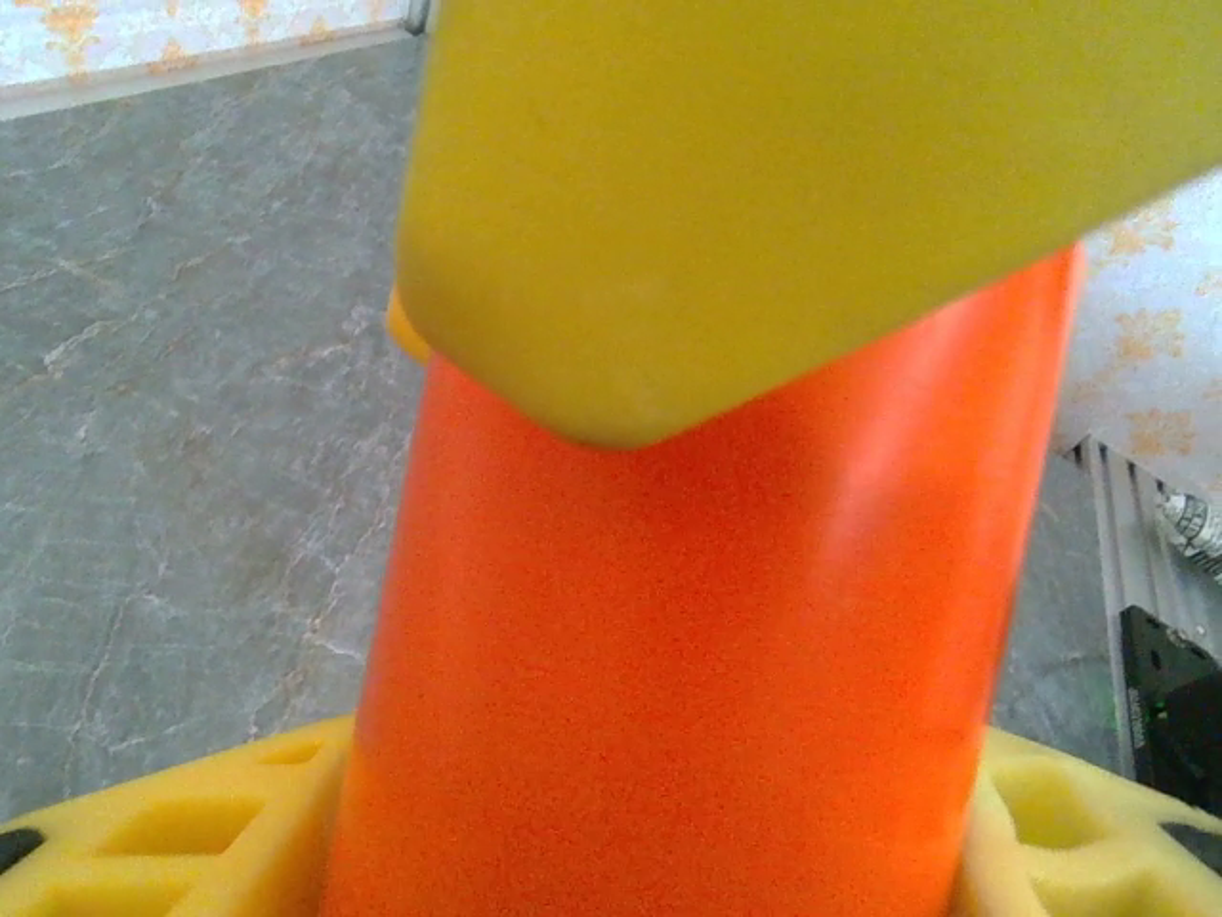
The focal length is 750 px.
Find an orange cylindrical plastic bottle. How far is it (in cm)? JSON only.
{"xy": [680, 673], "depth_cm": 4.8}
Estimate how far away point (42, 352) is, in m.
0.319
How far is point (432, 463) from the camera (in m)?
0.051
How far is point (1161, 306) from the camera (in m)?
0.596
